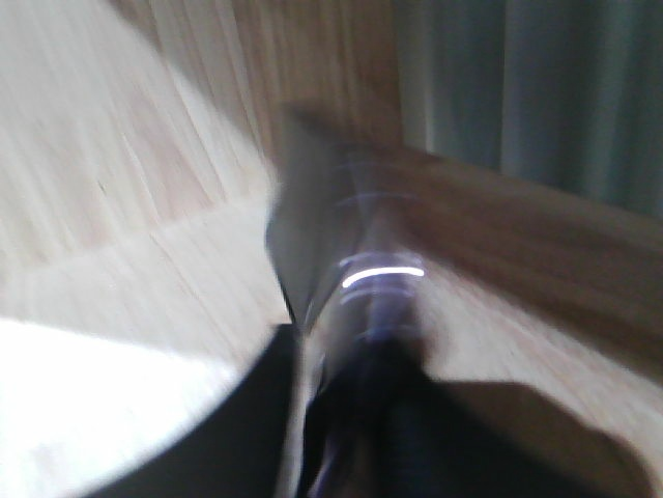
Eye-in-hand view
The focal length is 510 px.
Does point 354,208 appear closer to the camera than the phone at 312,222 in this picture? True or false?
true

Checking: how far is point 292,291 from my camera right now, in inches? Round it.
9 in

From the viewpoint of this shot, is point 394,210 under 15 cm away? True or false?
false

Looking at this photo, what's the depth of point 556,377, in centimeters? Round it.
17 cm

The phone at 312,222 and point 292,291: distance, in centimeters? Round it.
3 cm

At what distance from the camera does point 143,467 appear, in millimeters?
63 mm

